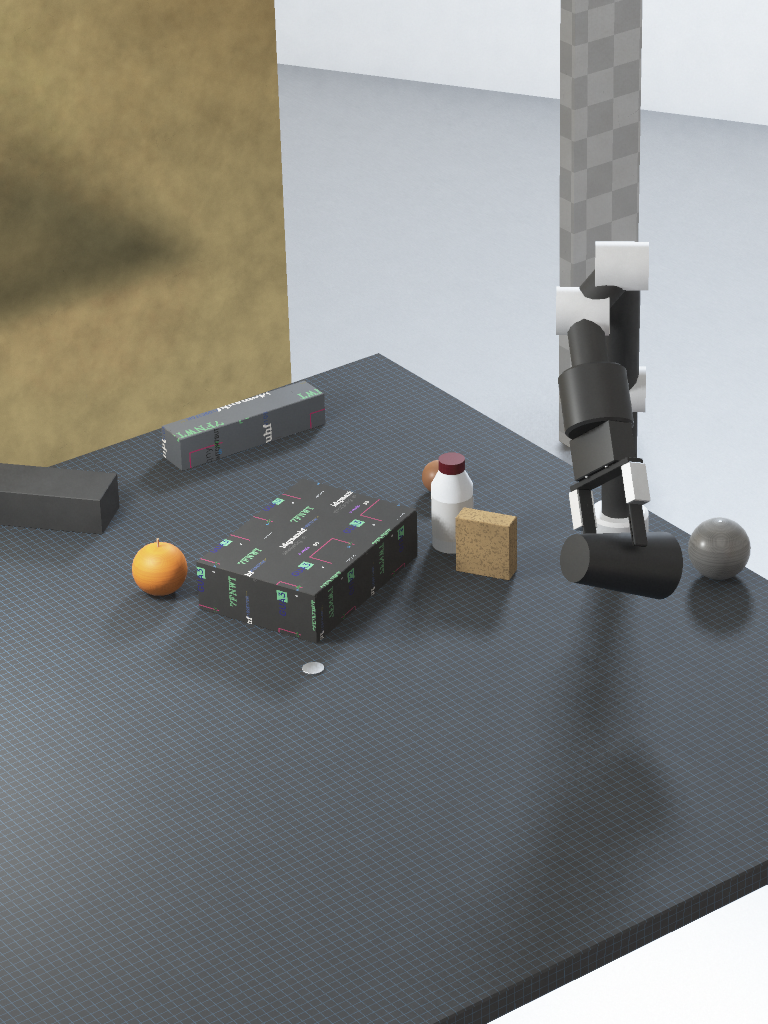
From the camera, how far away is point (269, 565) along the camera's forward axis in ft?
10.781

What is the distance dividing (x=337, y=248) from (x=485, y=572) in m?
2.784

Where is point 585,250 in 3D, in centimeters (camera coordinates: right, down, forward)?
(34.3, -44.6, 512.8)

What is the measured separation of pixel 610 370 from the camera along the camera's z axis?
3.148m

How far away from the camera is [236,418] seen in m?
3.634

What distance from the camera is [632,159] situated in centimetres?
511.1

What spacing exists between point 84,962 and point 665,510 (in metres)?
2.478

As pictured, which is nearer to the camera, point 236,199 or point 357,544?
point 357,544

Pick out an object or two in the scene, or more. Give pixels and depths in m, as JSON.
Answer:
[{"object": "box", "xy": [486, 543], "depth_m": 3.353}, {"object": "cup", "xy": [624, 563], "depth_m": 3.088}]

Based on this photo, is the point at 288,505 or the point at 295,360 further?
the point at 295,360

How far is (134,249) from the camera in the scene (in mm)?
3863

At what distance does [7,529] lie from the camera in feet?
11.472

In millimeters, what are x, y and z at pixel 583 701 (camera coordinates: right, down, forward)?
(208, 198, 3145)

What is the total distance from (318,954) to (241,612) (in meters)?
0.604

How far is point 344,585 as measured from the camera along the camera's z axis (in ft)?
10.766

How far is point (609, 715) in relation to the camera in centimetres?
312.0

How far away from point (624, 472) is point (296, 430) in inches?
26.85
